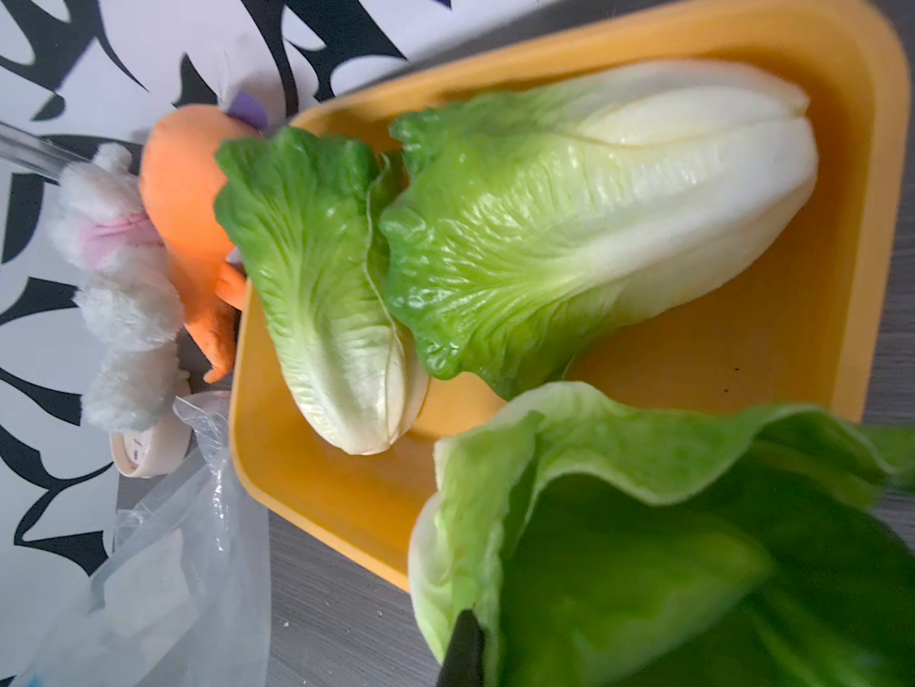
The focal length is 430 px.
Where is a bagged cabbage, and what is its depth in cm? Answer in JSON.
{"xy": [598, 196], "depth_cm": 15.2}
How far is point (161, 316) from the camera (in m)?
0.36
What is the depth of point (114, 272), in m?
0.35
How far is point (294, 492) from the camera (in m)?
0.29
